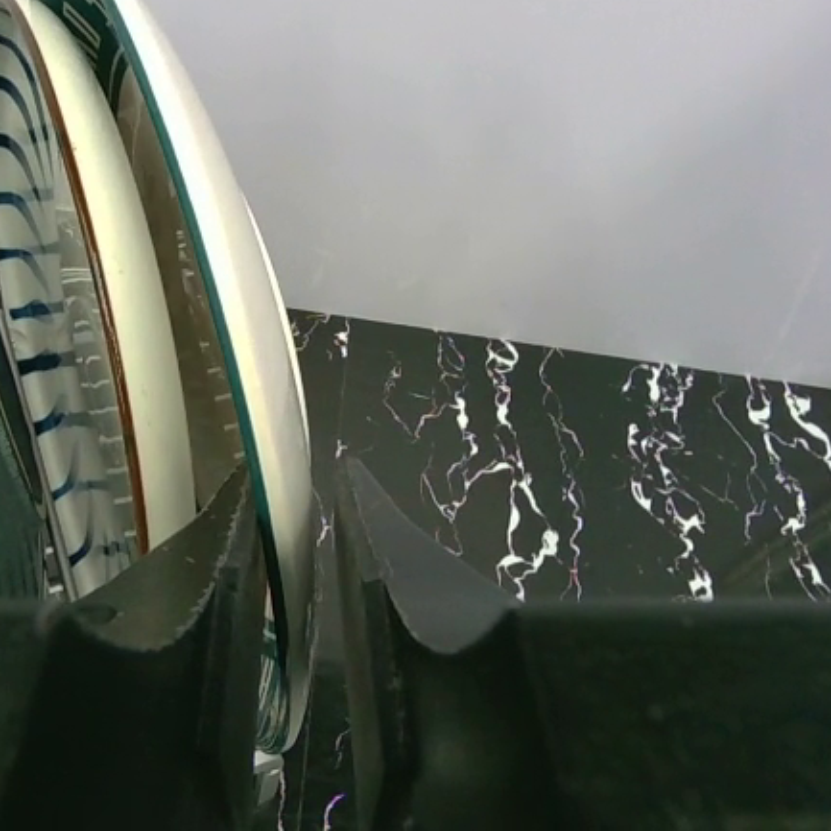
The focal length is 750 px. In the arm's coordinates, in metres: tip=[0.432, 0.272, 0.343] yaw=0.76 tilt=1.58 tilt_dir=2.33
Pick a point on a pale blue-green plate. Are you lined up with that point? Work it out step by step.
Pale blue-green plate: pixel (246, 292)
Spot straight below the gripper: (300, 476)
Gap right in the picture ≈ -0.012 m
Gap up in the picture ≈ 0.005 m
Picture right, in the arm's axes = (cos(yaw), sin(yaw)) = (cos(0.76), sin(0.76)) = (0.725, 0.689)
Picture up, in the arm's axes = (-sin(yaw), cos(yaw)) = (-0.689, 0.725)
Move = gap right * picture right + gap up * picture up = -0.012 * (0.725, 0.689) + 0.005 * (-0.689, 0.725) = (-0.012, -0.005) m
Target = tip + move = (0.432, 0.272) + (-0.012, -0.005) = (0.420, 0.267) m
Length of the move = sqrt((-0.012)^2 + (-0.005)^2) = 0.013 m
Lined up (within 0.02 m)? 0.013 < 0.02, so yes
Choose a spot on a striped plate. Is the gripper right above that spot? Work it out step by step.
Striped plate: pixel (50, 292)
Spot straight below the gripper: (300, 476)
Gap right in the picture ≈ -0.089 m
Gap up in the picture ≈ 0.126 m
Picture right, in the arm's axes = (cos(yaw), sin(yaw)) = (cos(0.76), sin(0.76)) = (0.725, 0.689)
Picture up, in the arm's axes = (-sin(yaw), cos(yaw)) = (-0.689, 0.725)
Move = gap right * picture right + gap up * picture up = -0.089 * (0.725, 0.689) + 0.126 * (-0.689, 0.725) = (-0.151, 0.030) m
Target = tip + move = (0.432, 0.272) + (-0.151, 0.030) = (0.281, 0.302) m
Length of the move = sqrt((-0.151)^2 + 0.030^2) = 0.154 m
Lined up (within 0.02 m)? 0.154 >= 0.02, so no
